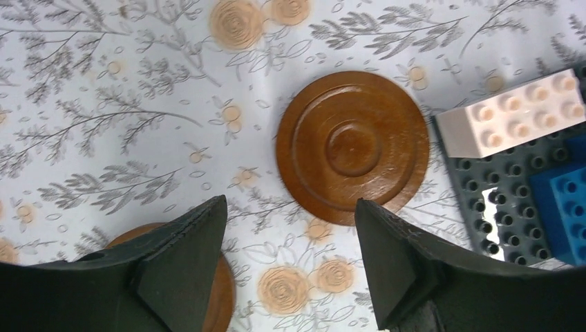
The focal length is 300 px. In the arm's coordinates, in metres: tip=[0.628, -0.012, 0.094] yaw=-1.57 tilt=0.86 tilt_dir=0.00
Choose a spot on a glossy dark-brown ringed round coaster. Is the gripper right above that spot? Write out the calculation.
Glossy dark-brown ringed round coaster: at (352, 140)
Spot straight below the gripper: (291, 194)
Offset right in the picture: about 0.043 m
Offset up in the picture: about 0.039 m
Picture right, in the arm's axes = (cos(yaw), sin(yaw)) = (cos(-1.57), sin(-1.57)) = (0.001, -1.000)
Picture up, in the arm's axes = (-sin(yaw), cos(yaw)) = (1.000, 0.001)
Move = offset right * picture right + offset up * picture up = 0.043 * (0.001, -1.000) + 0.039 * (1.000, 0.001) = (0.039, -0.043) m
Goal = tip + move = (0.628, -0.012) + (0.039, -0.043) = (0.667, -0.055) m
Distance to move = sqrt(0.039^2 + (-0.043)^2) = 0.058 m
Lined up (within 0.02 m)? 0.058 >= 0.02, so no
